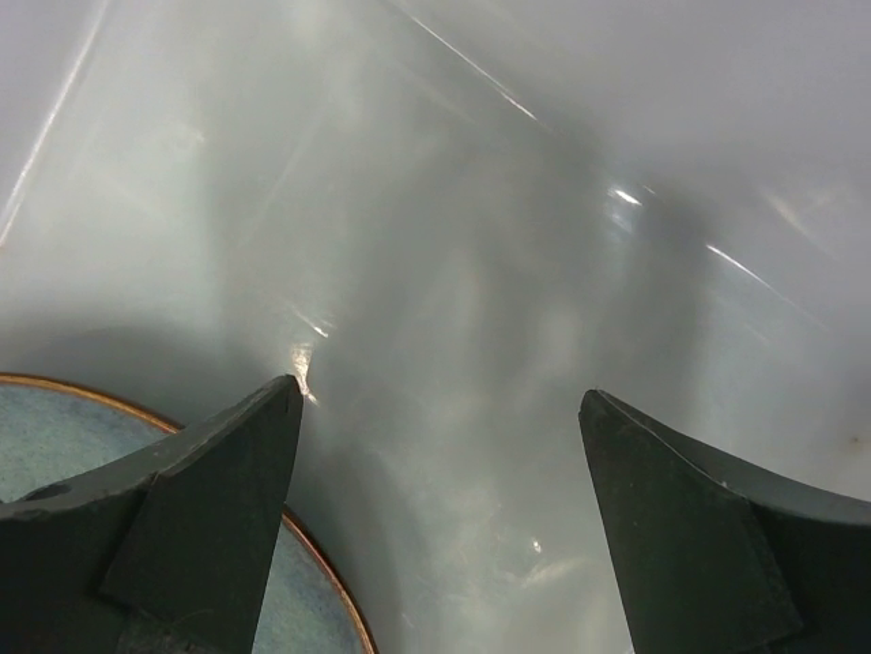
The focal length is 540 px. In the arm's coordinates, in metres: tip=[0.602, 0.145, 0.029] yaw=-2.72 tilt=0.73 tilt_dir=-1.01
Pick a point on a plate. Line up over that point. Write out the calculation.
Plate: at (61, 429)
Spot straight below the gripper: (437, 396)
Error right in the image ≈ -0.100 m
Error up in the image ≈ -0.005 m
Image right, in the arm's axes = (cos(yaw), sin(yaw)) = (cos(-2.72), sin(-2.72)) = (-0.912, -0.409)
Image up, in the arm's axes = (-sin(yaw), cos(yaw)) = (0.409, -0.912)
Move = error right × image right + error up × image up = -0.100 × (-0.912, -0.409) + (-0.005) × (0.409, -0.912) = (0.089, 0.045) m
Target = tip + move = (0.602, 0.145) + (0.089, 0.045) = (0.691, 0.190) m
Length of the move = √(0.089² + 0.045²) = 0.100 m
Lined up before moving (within 0.02 m)? 0.100 ≥ 0.02, so no
